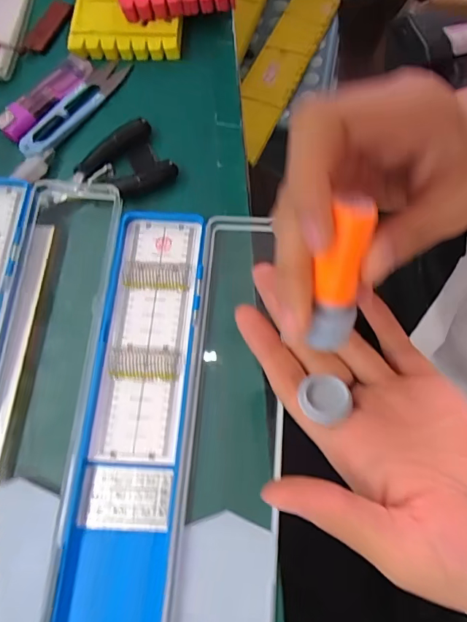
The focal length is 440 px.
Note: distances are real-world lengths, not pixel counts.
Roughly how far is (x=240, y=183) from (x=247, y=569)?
9.08 inches

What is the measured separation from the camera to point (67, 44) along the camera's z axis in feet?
1.114

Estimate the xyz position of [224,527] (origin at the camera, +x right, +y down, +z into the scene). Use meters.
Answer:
(-0.003, 0.115, 0.240)

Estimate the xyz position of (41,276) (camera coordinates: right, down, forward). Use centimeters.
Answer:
(-11.4, -2.1, 28.6)

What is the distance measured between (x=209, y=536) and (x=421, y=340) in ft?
0.604

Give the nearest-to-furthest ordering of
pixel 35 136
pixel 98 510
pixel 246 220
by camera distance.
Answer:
1. pixel 98 510
2. pixel 246 220
3. pixel 35 136

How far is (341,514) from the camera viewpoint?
0.161 metres

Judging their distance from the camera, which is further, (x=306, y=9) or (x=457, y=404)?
(x=306, y=9)

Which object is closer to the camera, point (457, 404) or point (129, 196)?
point (457, 404)

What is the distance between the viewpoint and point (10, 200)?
0.967 ft

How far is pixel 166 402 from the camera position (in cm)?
26.3

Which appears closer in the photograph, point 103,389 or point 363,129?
point 363,129

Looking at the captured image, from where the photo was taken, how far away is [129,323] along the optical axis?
0.913 feet

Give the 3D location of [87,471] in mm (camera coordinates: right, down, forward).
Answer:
(-78, 88, 257)

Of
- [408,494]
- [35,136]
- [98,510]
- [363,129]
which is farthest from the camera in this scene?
[35,136]

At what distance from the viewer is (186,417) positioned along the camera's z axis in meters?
0.260

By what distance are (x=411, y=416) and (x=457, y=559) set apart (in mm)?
61

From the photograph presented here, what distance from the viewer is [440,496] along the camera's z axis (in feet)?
0.567

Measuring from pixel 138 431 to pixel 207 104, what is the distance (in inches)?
9.00

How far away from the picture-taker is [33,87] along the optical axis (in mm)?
338

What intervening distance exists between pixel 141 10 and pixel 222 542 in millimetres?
358

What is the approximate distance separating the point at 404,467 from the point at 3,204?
10.86 inches

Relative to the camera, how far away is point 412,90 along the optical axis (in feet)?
0.515
